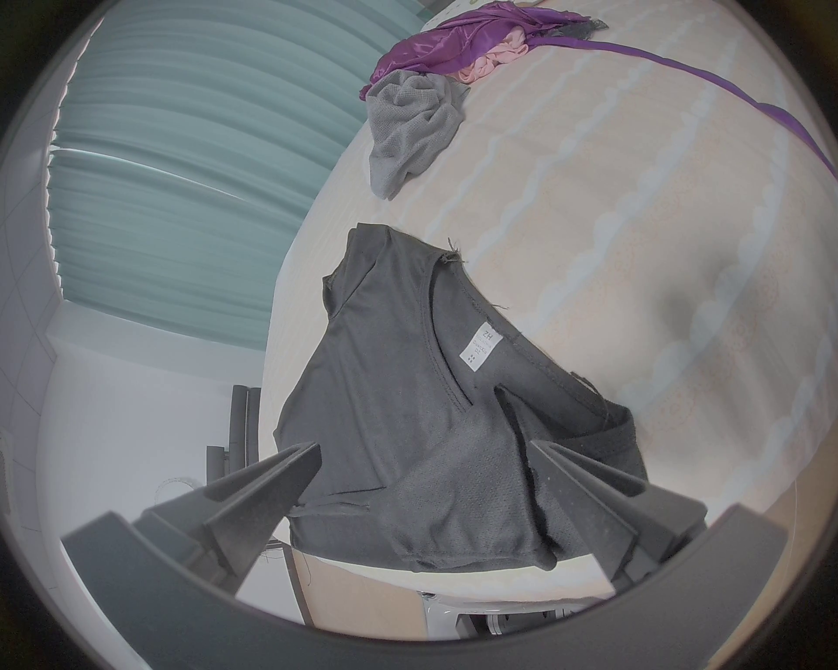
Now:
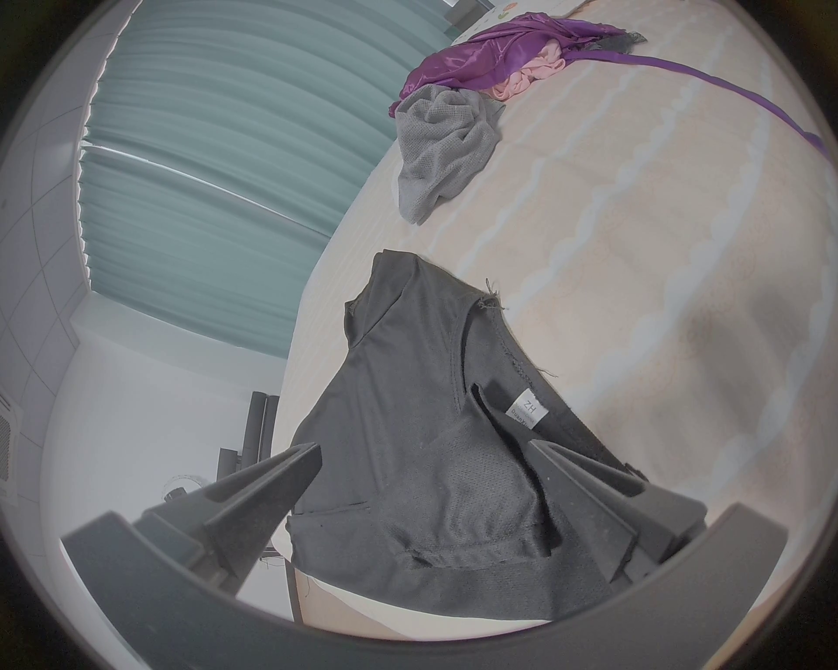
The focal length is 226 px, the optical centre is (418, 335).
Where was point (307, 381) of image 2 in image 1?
[289, 361]
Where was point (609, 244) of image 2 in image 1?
[549, 201]
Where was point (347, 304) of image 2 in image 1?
[325, 278]
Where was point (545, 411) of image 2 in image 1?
[500, 337]
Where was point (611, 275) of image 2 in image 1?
[550, 226]
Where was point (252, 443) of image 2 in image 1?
[237, 438]
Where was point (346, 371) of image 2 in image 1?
[327, 342]
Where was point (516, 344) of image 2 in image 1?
[474, 289]
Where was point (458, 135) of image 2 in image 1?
[424, 117]
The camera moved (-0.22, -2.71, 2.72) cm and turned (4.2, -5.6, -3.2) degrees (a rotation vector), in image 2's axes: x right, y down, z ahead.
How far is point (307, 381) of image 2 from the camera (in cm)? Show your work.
Match in image 1: (289, 361)
Lens distortion: too large to triangulate
Depth: about 56.6 cm
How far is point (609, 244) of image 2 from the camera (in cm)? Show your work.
Match in image 1: (549, 201)
Lens distortion: too large to triangulate
Depth: about 10.9 cm
